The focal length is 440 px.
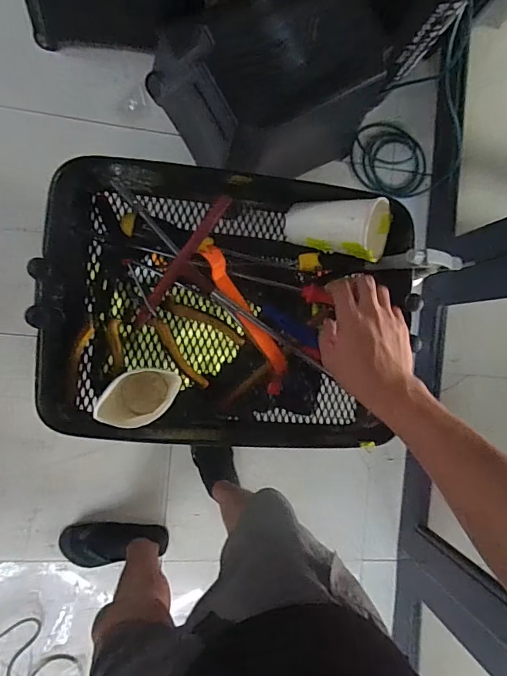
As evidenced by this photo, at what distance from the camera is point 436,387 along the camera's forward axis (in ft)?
4.11

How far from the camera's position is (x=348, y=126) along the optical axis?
4.176ft

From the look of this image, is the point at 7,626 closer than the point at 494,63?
Yes

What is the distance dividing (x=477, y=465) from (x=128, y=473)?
1.10m

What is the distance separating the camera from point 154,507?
1.19 m

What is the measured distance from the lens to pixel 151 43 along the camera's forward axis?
1222 mm

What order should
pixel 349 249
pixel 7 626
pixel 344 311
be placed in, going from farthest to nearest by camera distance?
1. pixel 7 626
2. pixel 349 249
3. pixel 344 311

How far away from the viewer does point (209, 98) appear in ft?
3.11

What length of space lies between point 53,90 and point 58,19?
0.17m

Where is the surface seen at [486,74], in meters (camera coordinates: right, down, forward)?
(0.732, -0.826, 1.379)

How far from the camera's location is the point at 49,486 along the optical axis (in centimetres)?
118.7

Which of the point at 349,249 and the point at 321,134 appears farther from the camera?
the point at 321,134

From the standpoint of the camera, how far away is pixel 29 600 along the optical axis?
116.3 centimetres

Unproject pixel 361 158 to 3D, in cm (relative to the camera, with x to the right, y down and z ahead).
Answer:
(32.8, -54.3, 133.4)

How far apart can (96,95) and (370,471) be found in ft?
4.46

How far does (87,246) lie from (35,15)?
1.03 metres

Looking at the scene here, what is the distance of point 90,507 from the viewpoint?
1.22m

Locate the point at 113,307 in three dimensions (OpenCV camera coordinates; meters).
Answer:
(-0.175, -0.038, 0.552)

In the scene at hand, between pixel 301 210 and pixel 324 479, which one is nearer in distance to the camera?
pixel 301 210

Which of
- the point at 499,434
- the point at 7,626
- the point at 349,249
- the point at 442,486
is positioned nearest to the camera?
the point at 442,486

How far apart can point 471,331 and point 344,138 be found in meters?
0.70

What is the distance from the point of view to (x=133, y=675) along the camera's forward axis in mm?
545

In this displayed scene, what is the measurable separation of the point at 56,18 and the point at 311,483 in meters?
1.47
